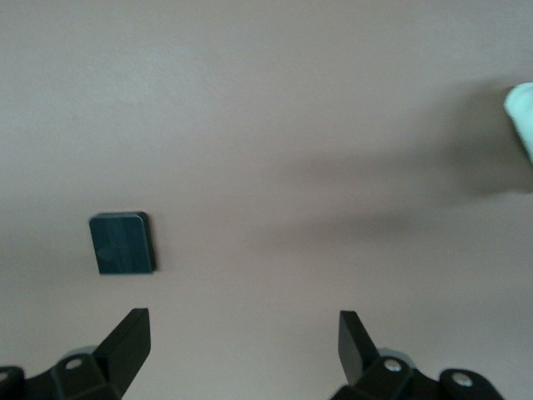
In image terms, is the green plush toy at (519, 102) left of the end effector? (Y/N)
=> N
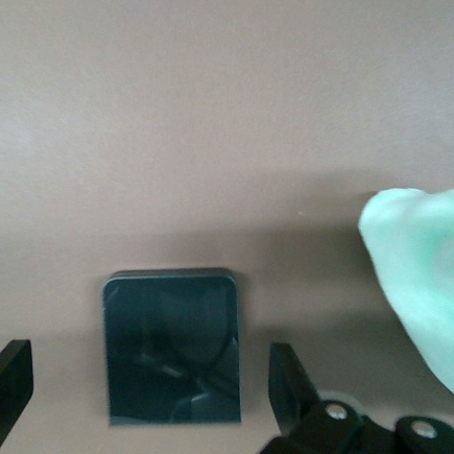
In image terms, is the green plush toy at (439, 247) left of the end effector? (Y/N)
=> N
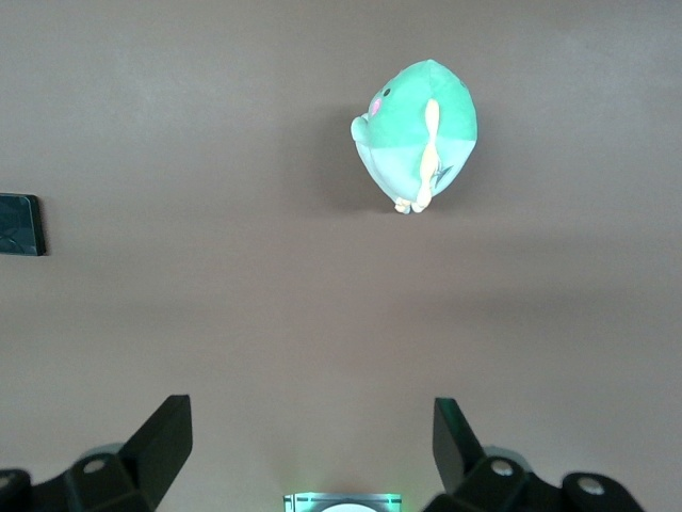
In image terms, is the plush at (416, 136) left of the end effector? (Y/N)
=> N
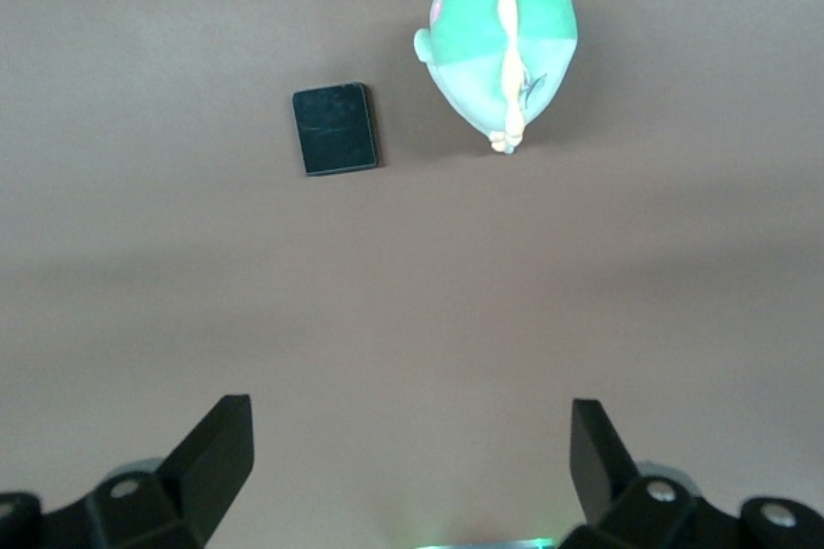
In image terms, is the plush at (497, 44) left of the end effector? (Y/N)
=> N
